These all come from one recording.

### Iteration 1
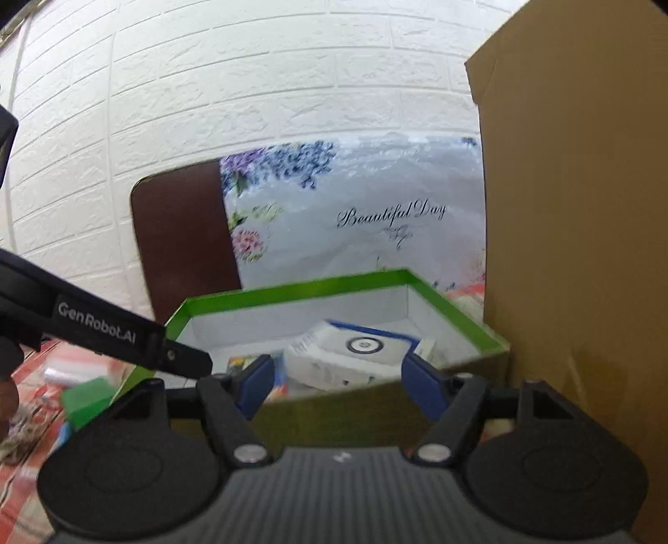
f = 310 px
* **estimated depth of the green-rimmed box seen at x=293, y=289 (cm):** 35.4
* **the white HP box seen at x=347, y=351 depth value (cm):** 26.2
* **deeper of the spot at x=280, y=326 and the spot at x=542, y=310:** spot at x=280, y=326
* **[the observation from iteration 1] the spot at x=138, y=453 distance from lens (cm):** 4.8
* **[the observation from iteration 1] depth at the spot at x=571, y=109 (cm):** 9.1

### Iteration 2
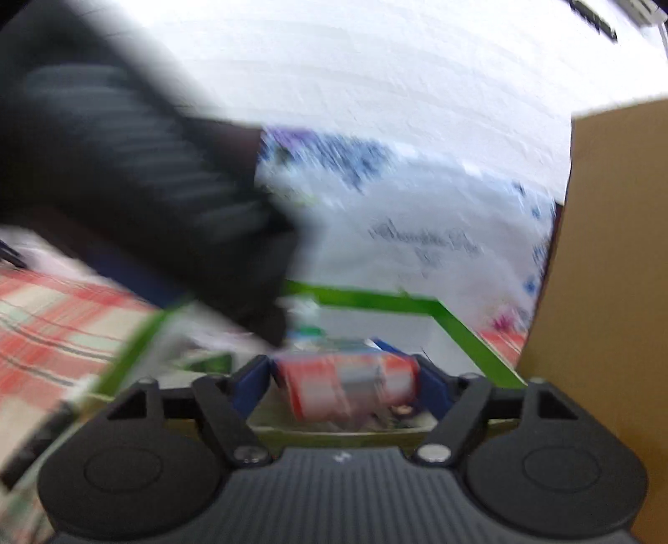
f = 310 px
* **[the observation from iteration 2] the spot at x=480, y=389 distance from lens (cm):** 8.4
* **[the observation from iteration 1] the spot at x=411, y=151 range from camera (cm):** 41.8
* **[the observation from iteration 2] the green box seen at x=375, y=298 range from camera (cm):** 33.2
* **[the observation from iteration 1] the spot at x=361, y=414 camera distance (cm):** 17.5
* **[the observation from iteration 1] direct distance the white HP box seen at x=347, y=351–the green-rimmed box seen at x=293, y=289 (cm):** 12.3
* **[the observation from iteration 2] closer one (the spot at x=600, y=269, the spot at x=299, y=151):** spot at x=600, y=269
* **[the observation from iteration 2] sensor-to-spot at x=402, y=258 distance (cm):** 42.0
